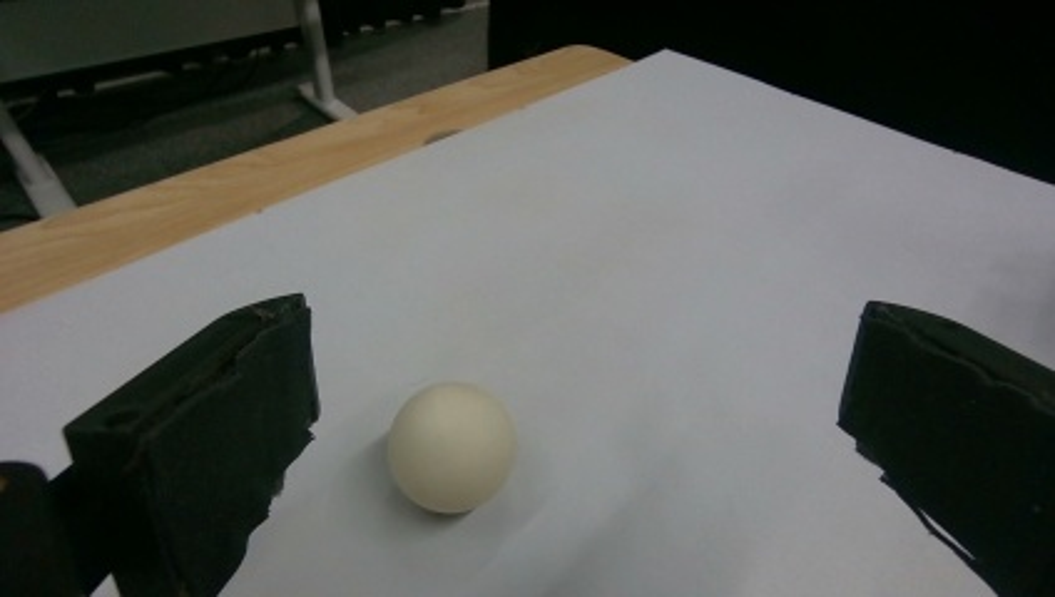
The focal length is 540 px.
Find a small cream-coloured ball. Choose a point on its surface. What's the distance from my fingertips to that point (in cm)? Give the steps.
Where the fingertips would meet: at (573, 335), depth ~ 11.4 cm
Small cream-coloured ball: at (451, 446), depth ~ 15.5 cm
Forward = object depth - fingertip depth = 15.5 - 11.4 = 4.1 cm
Right of the fingertips ~ -3.1 cm
Down from the fingertips ~ 3.5 cm
Distance = sqrt(forward**2 + right**2 + down**2) = sqrt(4.1**2 + (-3.1)**2 + 3.5**2) = 6.2 cm
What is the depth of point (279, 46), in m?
1.945
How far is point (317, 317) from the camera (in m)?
0.232
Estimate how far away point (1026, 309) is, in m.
0.272
